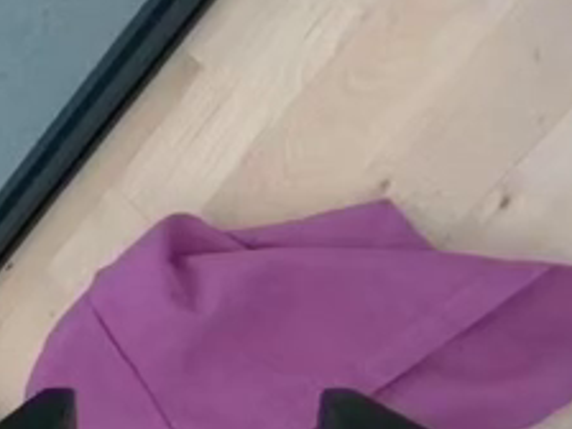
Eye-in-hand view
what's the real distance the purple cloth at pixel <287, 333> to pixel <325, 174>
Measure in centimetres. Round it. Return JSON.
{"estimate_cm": 8}

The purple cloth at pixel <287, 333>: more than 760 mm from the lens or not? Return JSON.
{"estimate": false}

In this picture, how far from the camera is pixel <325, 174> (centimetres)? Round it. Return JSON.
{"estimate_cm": 40}

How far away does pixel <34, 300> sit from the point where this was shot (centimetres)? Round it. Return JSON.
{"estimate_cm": 42}

